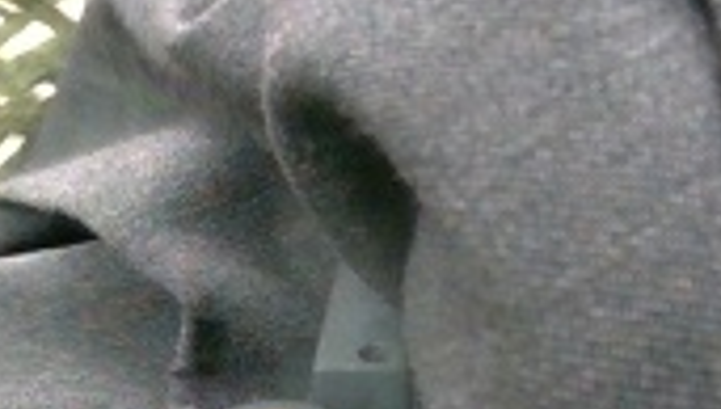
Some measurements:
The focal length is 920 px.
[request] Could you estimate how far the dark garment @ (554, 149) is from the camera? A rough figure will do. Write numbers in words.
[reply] Seven centimetres.
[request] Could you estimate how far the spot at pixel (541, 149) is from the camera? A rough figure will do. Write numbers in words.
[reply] Seven centimetres.
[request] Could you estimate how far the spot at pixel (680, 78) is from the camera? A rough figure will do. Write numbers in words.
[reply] Seven centimetres.
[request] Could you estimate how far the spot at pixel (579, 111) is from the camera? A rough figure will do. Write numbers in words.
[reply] Seven centimetres.
